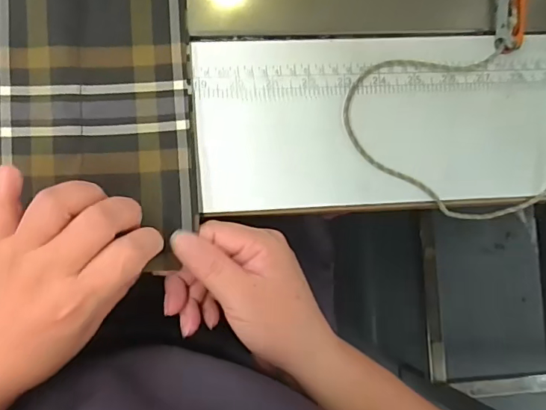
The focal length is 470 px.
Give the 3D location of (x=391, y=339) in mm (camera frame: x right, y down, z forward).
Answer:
(244, 285, 1055)

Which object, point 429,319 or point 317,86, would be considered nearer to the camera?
point 317,86

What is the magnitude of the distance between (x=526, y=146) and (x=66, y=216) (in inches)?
12.68

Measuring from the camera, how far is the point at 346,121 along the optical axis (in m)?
0.340

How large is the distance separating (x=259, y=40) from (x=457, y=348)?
1.024 metres

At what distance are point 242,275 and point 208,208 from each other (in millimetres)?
53

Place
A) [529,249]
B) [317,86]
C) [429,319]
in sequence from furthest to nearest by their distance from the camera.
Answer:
[529,249] → [429,319] → [317,86]

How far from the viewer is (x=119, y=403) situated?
23.1 centimetres

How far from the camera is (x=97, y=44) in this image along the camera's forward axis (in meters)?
0.301

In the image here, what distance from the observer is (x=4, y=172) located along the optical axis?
0.780 feet

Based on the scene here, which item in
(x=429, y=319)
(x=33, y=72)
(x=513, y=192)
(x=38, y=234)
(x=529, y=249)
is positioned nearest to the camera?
(x=38, y=234)

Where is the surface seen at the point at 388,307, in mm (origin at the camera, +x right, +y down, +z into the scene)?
(239, 218, 1058)

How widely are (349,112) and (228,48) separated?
9.5cm

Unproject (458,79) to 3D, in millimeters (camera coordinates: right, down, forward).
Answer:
(129, -90, 362)

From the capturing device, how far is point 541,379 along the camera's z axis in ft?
3.291

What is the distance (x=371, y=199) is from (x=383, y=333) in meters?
0.798

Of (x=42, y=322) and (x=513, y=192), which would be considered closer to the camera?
(x=42, y=322)

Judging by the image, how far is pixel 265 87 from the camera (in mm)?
329

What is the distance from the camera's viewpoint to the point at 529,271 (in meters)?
1.078

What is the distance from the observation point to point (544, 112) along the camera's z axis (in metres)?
0.370

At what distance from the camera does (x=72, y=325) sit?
9.63 inches

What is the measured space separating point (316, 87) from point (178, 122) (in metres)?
0.101
